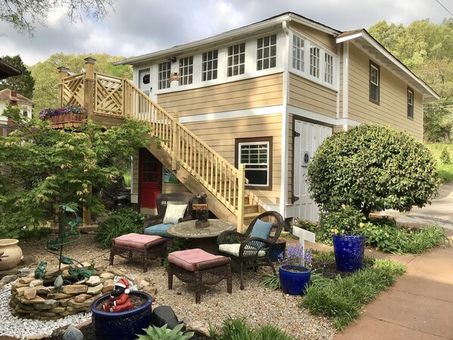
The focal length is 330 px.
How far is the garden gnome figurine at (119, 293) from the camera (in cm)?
304.1
